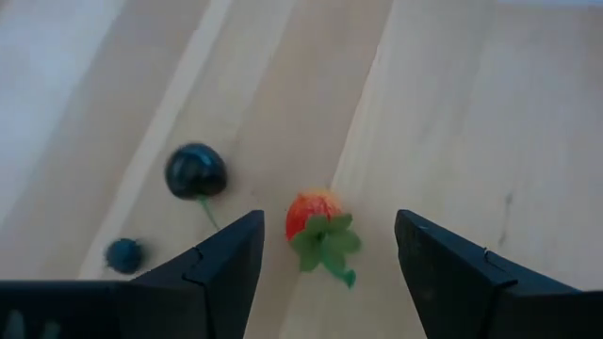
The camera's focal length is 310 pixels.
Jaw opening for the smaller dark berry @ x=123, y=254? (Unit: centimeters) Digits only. 1.5
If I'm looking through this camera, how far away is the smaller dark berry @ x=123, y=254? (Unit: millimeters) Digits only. 122
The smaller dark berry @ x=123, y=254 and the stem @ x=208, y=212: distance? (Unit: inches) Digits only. 1.5
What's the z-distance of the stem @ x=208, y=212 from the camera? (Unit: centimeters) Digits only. 13.1
